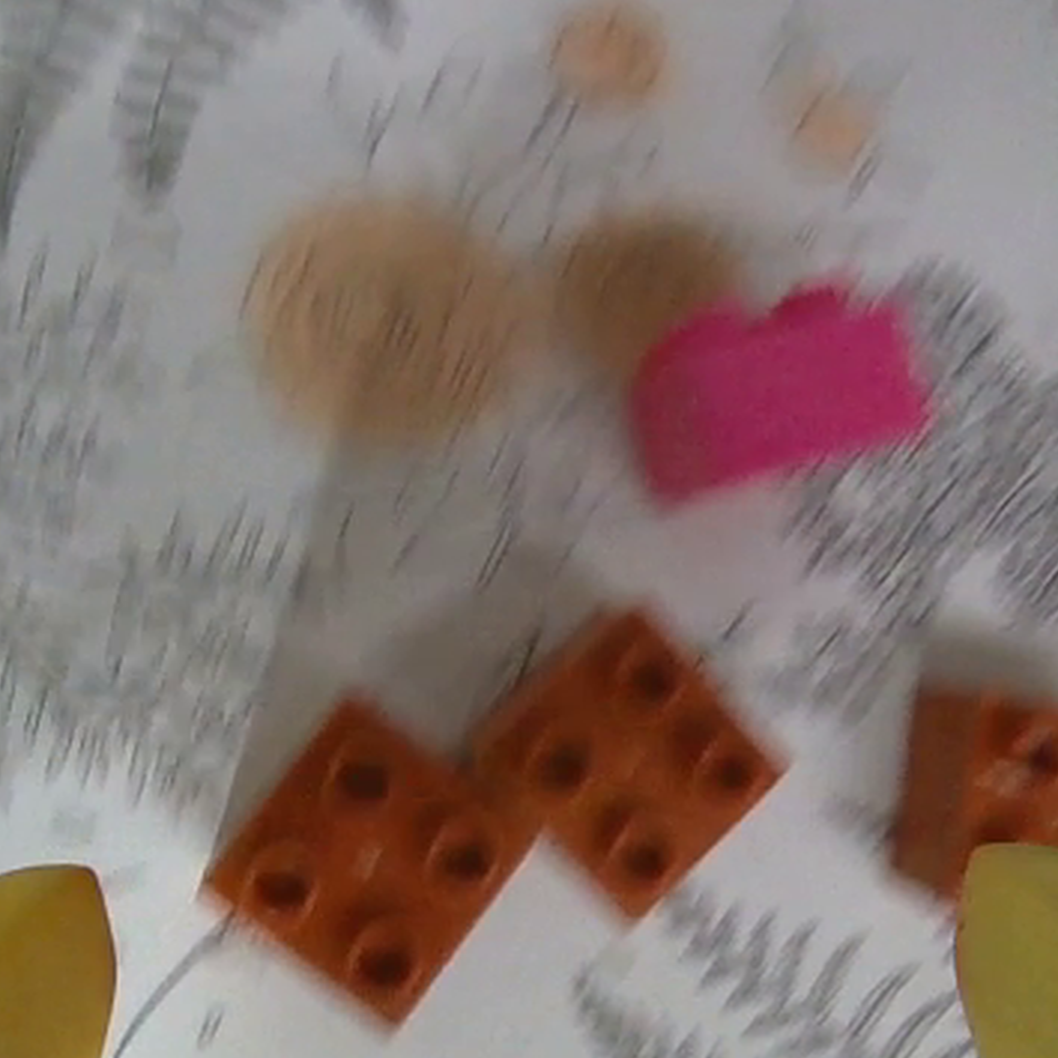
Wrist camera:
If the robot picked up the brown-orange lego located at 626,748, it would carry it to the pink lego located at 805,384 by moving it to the right in the frame.
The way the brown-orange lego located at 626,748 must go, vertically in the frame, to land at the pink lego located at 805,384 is up.
